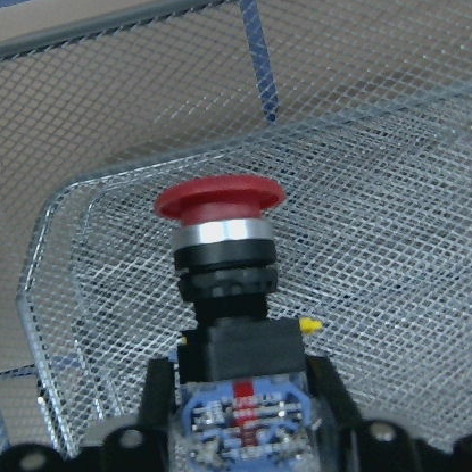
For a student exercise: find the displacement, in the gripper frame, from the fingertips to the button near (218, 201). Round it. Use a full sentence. Along the gripper's own axes, the button near (218, 201) is offset from the fingertips by 1cm to the left, 6cm up and 0cm back.
